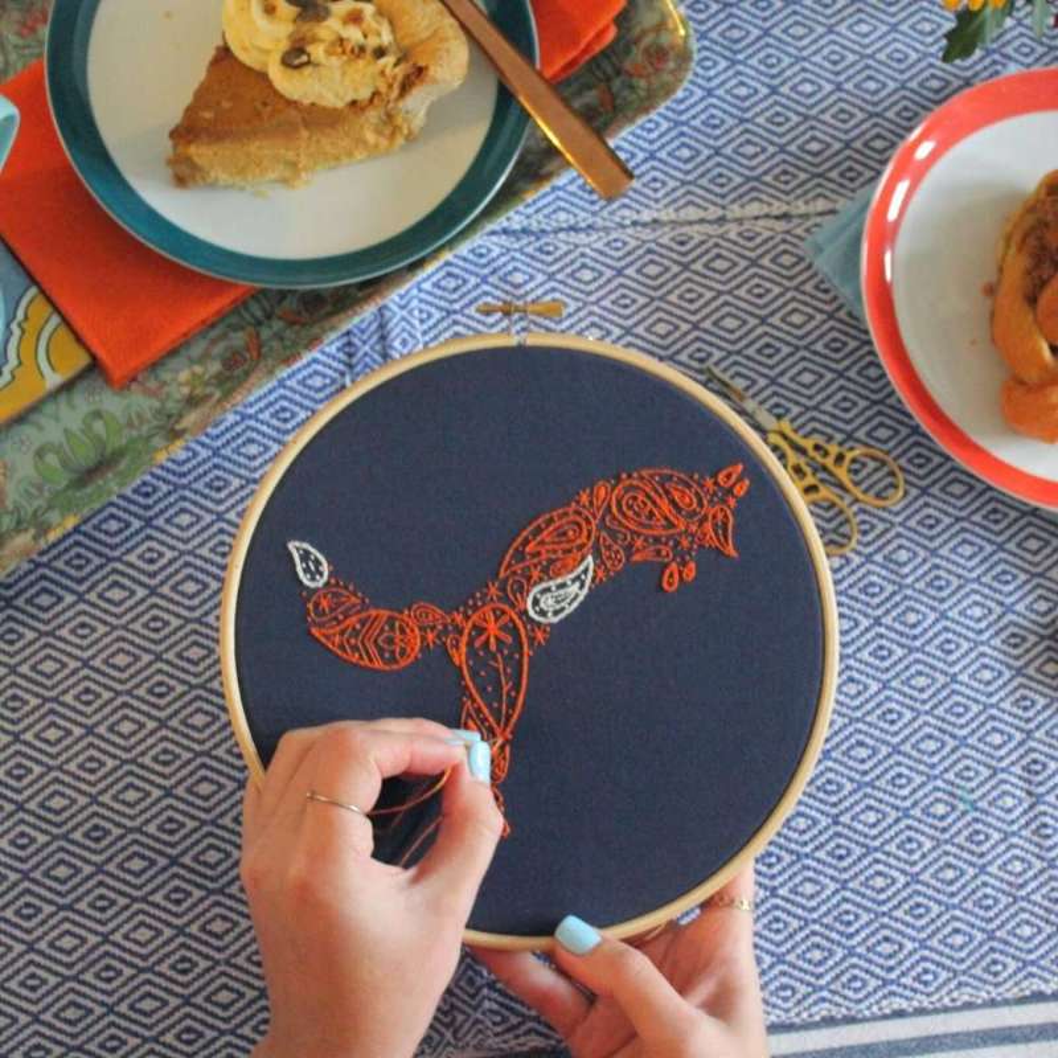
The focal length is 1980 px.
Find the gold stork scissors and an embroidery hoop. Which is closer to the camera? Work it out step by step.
Gold stork scissors: pixel (824, 459), depth: about 75.4 cm
Embroidery hoop: pixel (717, 411), depth: about 65.8 cm
Comparison: 65.8 < 75.4
Closer: embroidery hoop
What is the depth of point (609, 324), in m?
0.762
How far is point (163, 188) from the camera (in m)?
0.673
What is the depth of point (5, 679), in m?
0.718
